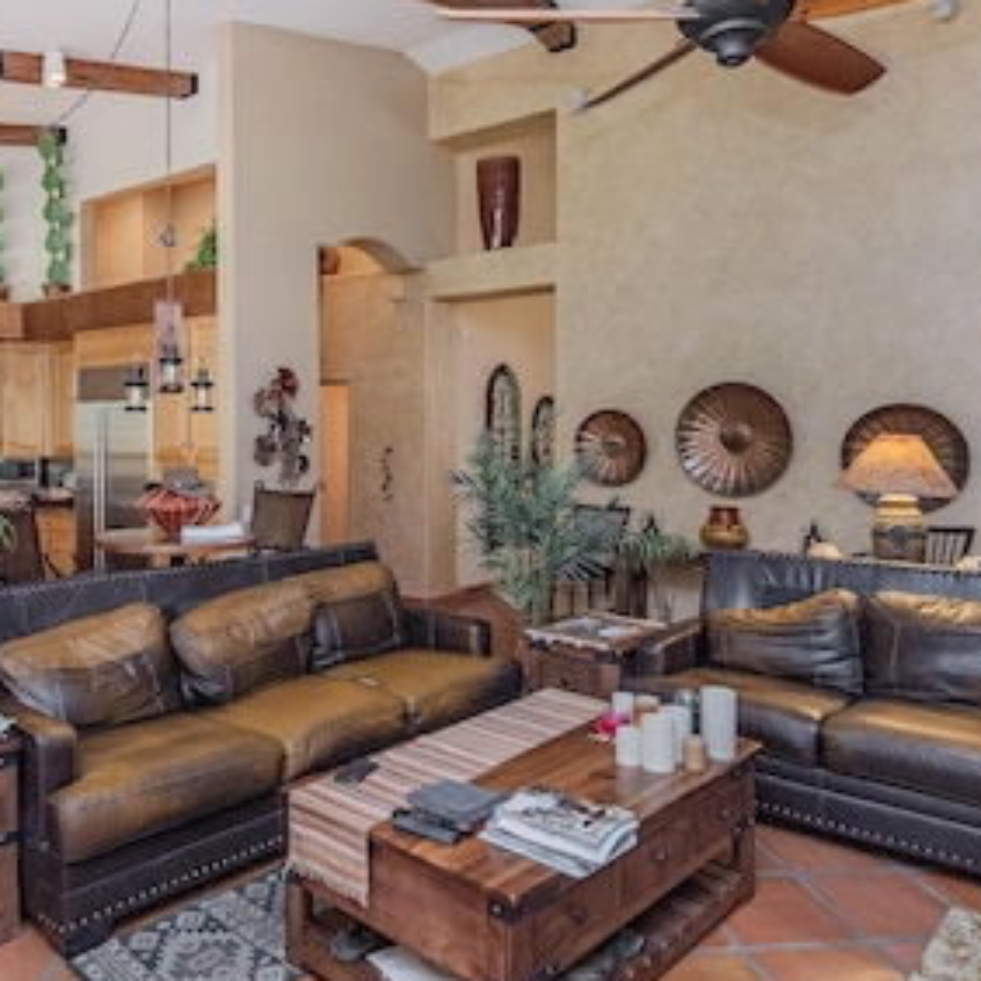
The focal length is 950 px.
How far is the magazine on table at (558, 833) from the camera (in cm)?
229.7
